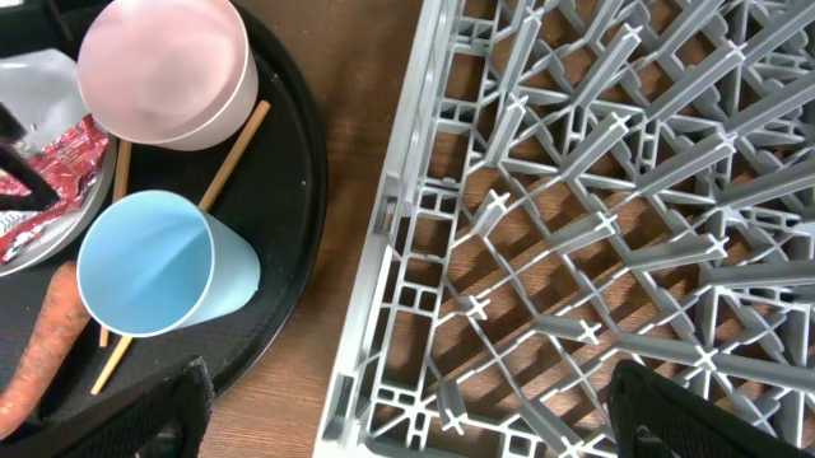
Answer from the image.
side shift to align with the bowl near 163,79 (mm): 191 to the left
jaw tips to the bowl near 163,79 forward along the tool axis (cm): 26.9
